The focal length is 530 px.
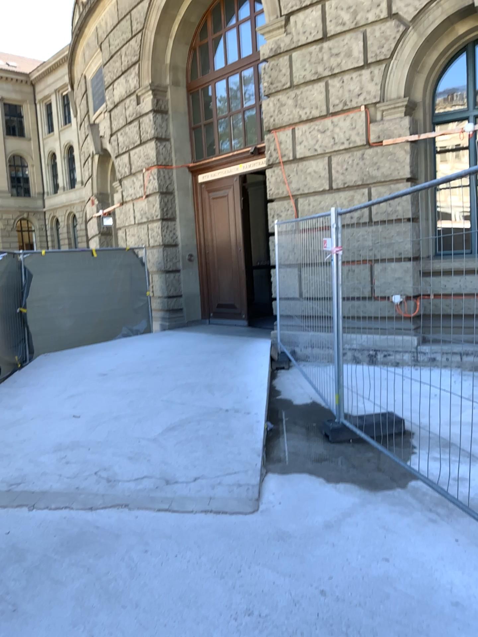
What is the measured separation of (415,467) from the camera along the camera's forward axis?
155 inches

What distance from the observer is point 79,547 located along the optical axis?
294cm

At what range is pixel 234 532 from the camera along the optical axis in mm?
3059

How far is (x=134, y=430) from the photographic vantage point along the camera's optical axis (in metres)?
4.78

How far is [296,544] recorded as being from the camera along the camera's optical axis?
2.89 meters

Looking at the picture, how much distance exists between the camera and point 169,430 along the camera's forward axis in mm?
4742

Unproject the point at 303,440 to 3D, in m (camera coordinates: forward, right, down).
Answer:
(4.53, 0.54, 1.05)

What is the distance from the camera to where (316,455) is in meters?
4.22

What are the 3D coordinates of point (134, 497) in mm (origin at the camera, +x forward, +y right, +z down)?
(3547, -701, 1204)

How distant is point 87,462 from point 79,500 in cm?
61

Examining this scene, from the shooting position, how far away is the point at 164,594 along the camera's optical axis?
247 centimetres

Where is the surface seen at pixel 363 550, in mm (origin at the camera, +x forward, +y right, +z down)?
(2803, 649, 1226)

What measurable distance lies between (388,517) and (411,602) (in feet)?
2.71

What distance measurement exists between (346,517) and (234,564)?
0.82 m

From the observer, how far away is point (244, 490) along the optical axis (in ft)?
11.7
